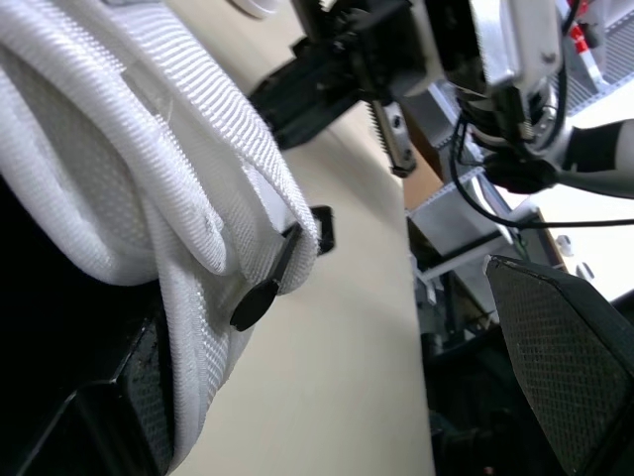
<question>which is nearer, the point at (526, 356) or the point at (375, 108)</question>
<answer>The point at (526, 356)</answer>
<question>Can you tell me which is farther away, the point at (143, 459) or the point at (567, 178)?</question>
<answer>The point at (567, 178)</answer>
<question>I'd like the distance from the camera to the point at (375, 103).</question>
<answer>17.6 cm</answer>
